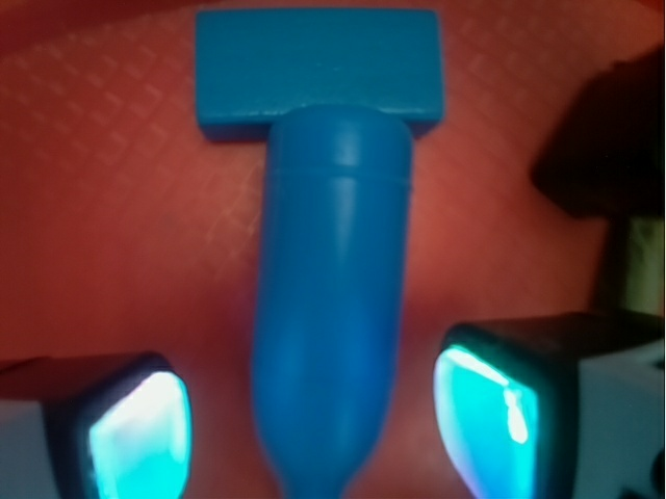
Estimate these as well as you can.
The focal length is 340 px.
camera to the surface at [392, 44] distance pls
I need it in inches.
Approximately 3.1 inches.
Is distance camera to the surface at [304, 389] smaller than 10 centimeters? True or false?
True.
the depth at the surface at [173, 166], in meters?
Approximately 0.091 meters.
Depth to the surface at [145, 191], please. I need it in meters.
Somewhere near 0.091 meters.
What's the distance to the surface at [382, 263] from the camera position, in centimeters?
That's 7.1 centimeters.
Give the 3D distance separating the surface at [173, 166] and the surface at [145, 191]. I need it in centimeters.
Just about 1.0 centimeters.
